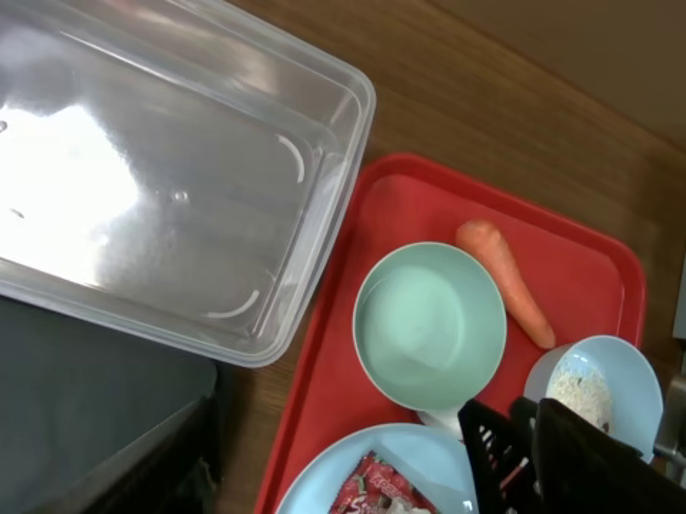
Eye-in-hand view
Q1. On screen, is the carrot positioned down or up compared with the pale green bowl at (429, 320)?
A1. Up.

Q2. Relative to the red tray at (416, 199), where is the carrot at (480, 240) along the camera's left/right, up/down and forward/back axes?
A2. 1.9in to the right, 1.4in down, 1.0in back.

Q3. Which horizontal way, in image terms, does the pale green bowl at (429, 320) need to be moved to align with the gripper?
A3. Left.

